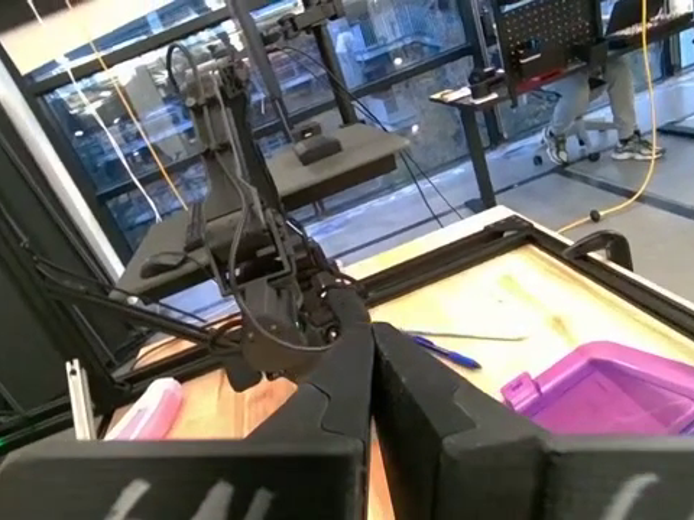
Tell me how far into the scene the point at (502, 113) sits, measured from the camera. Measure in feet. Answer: ~12.1 feet.
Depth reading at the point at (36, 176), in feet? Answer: ~10.0 feet.
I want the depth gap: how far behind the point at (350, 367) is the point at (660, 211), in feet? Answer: ~7.6 feet.
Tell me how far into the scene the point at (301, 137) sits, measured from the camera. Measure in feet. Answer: ~4.5 feet.
